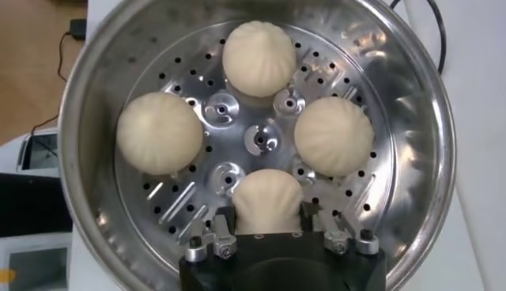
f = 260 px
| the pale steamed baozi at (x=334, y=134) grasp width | 2.7in |
